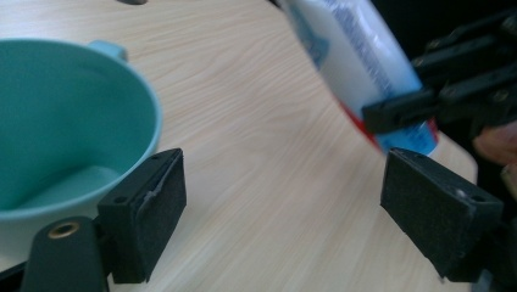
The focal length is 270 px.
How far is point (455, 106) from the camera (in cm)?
15.0
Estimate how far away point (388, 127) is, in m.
0.165
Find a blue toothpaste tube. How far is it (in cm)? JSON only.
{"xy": [345, 37], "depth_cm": 14.9}
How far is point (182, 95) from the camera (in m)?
0.271
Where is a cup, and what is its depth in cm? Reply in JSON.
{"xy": [81, 113], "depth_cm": 15.2}
